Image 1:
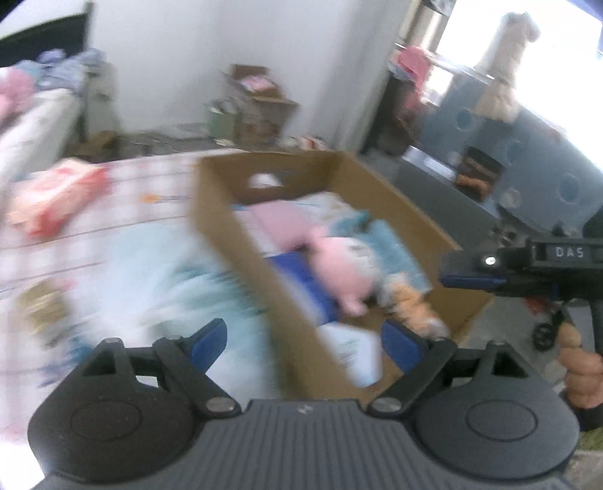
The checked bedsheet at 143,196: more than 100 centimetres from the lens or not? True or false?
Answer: False
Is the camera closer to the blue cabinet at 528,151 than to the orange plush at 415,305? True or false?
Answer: False
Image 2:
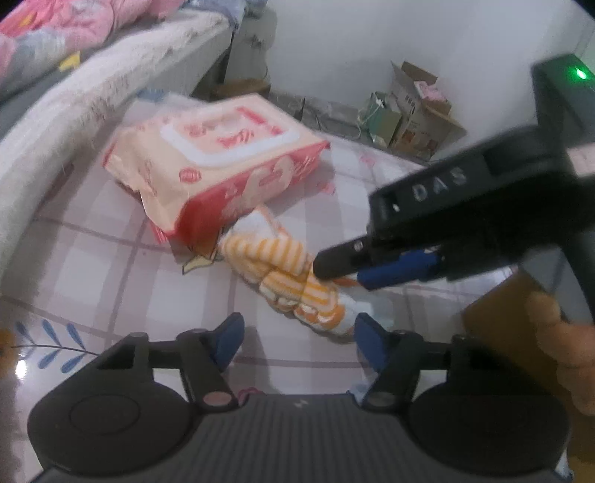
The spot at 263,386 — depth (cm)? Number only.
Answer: 15.8
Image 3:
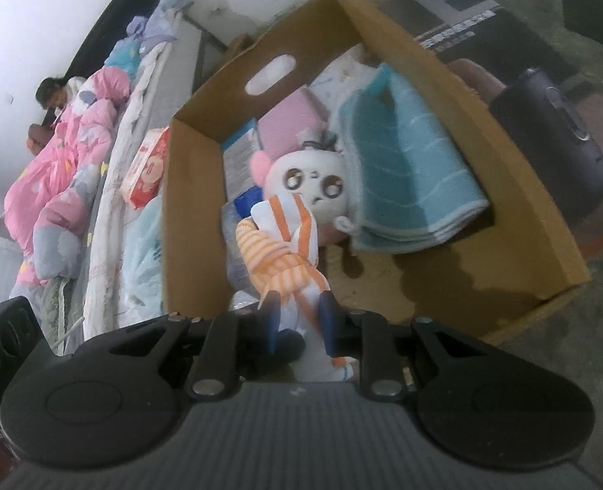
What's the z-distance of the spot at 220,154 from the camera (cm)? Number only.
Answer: 42.7
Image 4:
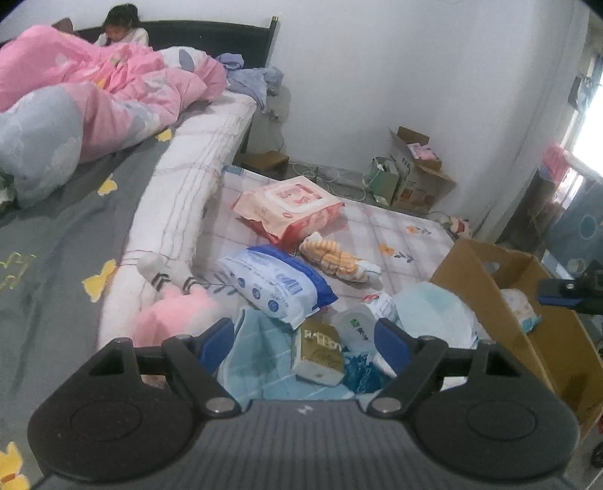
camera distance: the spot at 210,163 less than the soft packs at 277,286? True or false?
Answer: False
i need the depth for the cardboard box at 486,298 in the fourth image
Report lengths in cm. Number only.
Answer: 33.6
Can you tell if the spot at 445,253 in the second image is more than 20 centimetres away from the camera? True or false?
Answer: False
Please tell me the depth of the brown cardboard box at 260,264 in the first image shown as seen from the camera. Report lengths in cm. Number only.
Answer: 26.3
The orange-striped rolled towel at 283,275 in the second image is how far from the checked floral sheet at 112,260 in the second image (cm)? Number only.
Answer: 12.6
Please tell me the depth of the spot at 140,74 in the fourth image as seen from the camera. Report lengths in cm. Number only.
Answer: 64.6
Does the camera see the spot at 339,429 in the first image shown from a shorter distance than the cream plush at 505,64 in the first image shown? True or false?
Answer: True
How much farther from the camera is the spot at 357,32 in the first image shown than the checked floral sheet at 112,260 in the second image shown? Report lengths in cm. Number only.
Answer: 101.9
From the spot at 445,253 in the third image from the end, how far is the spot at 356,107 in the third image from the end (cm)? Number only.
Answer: 171.0
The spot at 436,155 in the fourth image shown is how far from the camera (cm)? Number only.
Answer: 172.7
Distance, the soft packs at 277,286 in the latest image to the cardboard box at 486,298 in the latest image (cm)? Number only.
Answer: 29.1
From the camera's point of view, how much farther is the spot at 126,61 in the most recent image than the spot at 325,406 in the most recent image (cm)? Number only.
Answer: 58.7
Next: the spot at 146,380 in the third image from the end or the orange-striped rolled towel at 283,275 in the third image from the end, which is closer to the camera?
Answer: spot at 146,380 in the third image from the end
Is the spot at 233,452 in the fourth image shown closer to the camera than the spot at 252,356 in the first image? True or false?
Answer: True
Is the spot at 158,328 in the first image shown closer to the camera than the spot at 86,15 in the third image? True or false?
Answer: True
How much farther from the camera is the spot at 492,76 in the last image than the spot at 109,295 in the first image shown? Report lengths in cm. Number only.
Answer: 97.4
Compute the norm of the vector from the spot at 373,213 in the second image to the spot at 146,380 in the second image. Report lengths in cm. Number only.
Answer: 9.7
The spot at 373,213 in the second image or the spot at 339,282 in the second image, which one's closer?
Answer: spot at 373,213 in the second image
